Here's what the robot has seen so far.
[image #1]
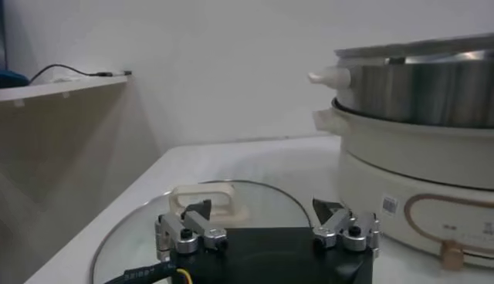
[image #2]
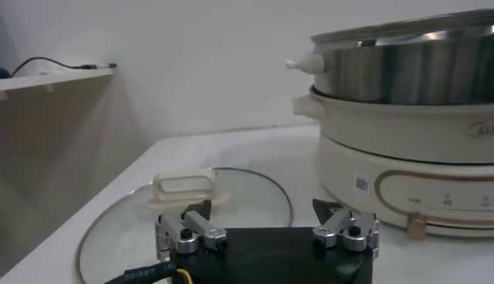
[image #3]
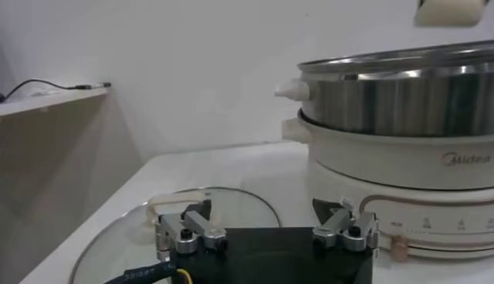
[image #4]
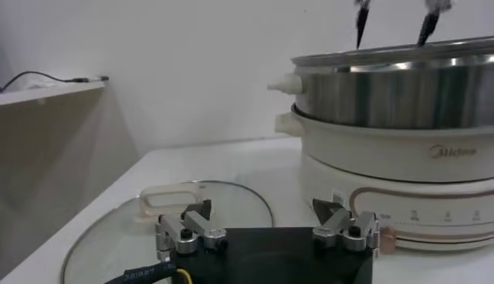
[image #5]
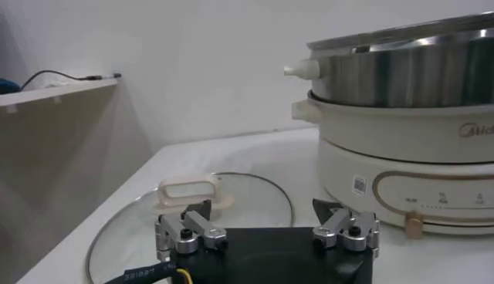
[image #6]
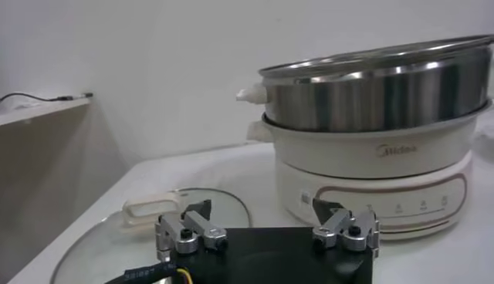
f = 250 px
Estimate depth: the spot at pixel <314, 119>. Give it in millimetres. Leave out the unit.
287
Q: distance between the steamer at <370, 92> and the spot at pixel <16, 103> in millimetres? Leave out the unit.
845
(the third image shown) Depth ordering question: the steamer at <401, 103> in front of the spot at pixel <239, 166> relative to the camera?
yes
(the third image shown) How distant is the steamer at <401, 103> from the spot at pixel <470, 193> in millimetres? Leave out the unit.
113
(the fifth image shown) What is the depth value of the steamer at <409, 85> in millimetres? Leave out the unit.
233
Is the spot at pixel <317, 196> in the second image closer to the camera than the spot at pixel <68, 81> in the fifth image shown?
yes
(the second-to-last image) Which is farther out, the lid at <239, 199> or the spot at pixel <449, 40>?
lid at <239, 199>
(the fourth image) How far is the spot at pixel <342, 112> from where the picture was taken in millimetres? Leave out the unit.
275
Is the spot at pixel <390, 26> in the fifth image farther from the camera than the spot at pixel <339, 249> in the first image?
yes
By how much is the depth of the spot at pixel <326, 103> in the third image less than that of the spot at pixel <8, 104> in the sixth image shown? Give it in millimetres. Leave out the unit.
364
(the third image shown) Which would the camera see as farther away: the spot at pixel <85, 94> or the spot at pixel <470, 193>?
spot at pixel <85, 94>
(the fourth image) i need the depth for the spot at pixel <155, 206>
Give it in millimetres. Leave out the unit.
360
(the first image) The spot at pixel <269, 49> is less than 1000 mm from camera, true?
yes
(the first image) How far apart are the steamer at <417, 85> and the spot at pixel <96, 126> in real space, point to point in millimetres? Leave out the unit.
793
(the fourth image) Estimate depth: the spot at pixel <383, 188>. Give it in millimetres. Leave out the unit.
270
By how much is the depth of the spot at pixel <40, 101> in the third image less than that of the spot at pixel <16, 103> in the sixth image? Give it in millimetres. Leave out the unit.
162
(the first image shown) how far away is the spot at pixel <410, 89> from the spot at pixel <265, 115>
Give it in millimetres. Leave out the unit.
470
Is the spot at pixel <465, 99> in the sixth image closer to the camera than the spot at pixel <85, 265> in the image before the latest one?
yes
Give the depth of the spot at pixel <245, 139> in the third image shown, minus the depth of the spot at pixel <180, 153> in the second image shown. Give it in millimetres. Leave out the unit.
122
